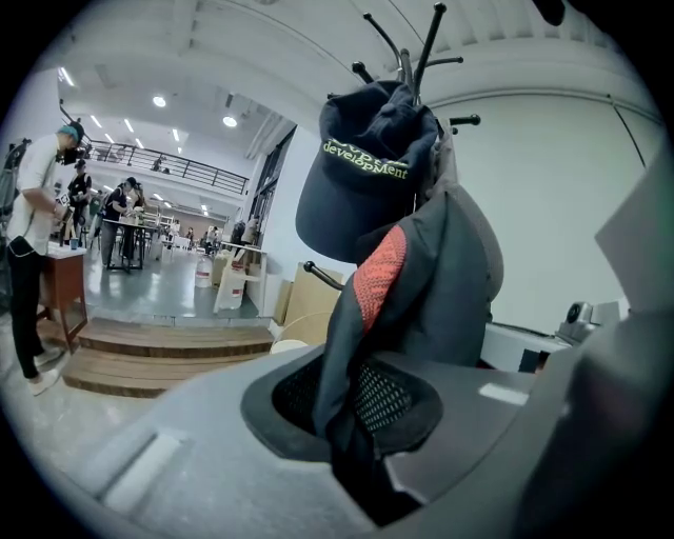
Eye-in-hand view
Would you say the spot at (286, 176) sits under 100 cm away from the camera?
Answer: no
Would you say the spot at (442, 325) sits under 7.2 cm away from the camera?
Answer: no
Would you say the spot at (432, 317) sits under 20 cm away from the camera?
Answer: yes
Would you say the spot at (312, 211) sits under 7.4 cm away from the camera?
Answer: no
